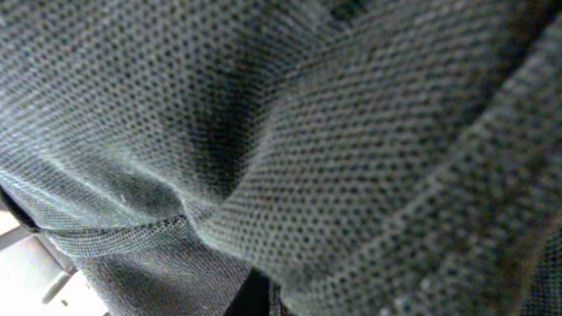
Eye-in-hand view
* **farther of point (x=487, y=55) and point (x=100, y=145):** Point (x=100, y=145).
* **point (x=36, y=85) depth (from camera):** 6.5 centimeters.
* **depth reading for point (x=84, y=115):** 6.7 centimeters.
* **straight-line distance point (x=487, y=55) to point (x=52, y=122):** 8.8 centimeters.
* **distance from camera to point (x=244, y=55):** 6.0 centimeters.
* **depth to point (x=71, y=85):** 6.4 centimeters.
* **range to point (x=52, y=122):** 7.0 centimeters.
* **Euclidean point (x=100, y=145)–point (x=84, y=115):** 0.8 centimeters.
